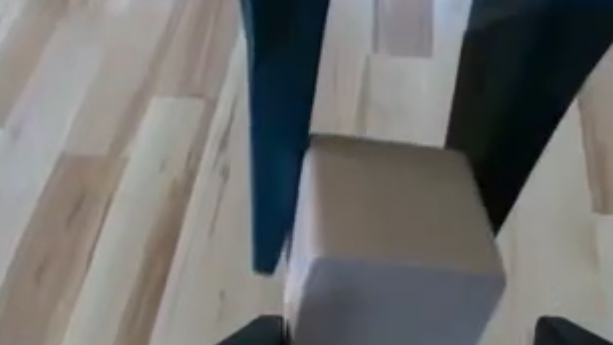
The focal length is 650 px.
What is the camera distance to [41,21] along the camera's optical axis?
494mm

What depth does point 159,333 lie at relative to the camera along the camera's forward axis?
12.61 inches

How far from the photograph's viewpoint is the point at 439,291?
9.1 cm

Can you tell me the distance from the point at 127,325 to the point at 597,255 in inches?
9.48

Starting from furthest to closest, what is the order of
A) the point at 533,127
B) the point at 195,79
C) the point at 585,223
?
the point at 195,79
the point at 585,223
the point at 533,127

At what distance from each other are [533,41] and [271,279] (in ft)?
0.797

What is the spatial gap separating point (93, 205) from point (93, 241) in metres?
0.026

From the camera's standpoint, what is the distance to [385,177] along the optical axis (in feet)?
0.338

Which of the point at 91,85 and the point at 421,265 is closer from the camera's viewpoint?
the point at 421,265

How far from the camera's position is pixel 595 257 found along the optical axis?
31.8 cm

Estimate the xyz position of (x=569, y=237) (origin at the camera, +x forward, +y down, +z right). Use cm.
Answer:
(32.8, 3.4, 13.8)

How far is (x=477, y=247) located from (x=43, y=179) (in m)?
0.351

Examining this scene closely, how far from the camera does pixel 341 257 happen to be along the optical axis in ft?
0.293

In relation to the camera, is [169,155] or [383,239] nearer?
[383,239]

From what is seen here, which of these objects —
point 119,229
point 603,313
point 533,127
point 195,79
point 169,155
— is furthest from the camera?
point 195,79

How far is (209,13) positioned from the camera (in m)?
0.481

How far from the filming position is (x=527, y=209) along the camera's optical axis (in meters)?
0.343

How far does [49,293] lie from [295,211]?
0.269 meters

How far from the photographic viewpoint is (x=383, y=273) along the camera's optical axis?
0.296ft

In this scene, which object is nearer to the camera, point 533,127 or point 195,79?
point 533,127

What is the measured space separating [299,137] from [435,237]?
0.029 metres

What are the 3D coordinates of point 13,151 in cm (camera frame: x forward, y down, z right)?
(41.2, -1.2, -17.7)

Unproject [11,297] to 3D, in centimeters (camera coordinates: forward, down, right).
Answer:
(34.3, 6.5, -15.2)
